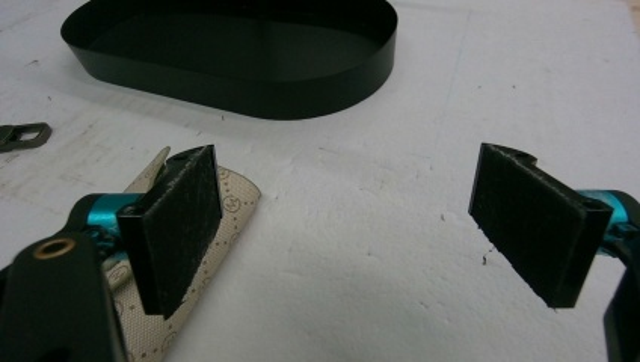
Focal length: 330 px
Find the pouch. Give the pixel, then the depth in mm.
(x=233, y=204), 154 millimeters
